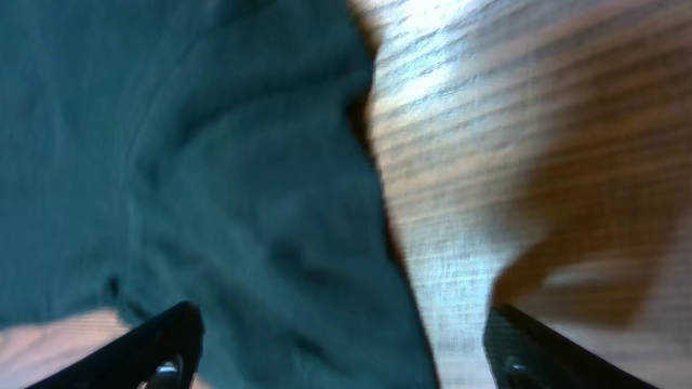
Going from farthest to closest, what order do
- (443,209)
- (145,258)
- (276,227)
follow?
1. (145,258)
2. (276,227)
3. (443,209)

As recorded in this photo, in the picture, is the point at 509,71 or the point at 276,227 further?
the point at 276,227

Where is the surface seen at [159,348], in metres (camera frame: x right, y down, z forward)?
(-0.039, 0.033, 0.074)

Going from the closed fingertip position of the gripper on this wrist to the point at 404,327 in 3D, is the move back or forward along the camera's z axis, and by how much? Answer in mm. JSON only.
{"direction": "forward", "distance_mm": 19}

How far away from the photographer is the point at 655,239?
0.255 ft

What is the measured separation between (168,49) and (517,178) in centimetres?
11.0

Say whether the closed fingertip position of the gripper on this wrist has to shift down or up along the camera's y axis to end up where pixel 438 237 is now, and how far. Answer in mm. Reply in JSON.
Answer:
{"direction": "up", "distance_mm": 22}

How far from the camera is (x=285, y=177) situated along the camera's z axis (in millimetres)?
109

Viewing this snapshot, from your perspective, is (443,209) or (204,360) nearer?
(443,209)

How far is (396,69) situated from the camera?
86 mm

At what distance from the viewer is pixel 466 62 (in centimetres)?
8.0

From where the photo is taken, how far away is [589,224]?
82 millimetres

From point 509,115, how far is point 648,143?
2.7 centimetres

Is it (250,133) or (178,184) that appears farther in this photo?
(178,184)

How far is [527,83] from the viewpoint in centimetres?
7.7

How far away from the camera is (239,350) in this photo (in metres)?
0.158

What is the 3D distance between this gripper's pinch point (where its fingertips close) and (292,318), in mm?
43

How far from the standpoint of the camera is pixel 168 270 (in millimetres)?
160

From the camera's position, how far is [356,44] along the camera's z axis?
0.087 m

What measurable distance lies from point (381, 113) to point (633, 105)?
0.176ft

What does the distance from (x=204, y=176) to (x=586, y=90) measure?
0.369 feet

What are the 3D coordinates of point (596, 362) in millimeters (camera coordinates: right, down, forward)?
(45, 30, 61)

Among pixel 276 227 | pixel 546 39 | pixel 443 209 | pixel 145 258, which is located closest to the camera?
pixel 546 39

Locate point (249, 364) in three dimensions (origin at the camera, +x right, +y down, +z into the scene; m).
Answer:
(-0.043, 0.079, 0.160)

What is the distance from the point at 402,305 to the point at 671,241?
2.71 inches

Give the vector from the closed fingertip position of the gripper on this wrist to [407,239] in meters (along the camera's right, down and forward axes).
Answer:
(0.019, -0.021, 0.009)

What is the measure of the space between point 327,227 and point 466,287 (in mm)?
45
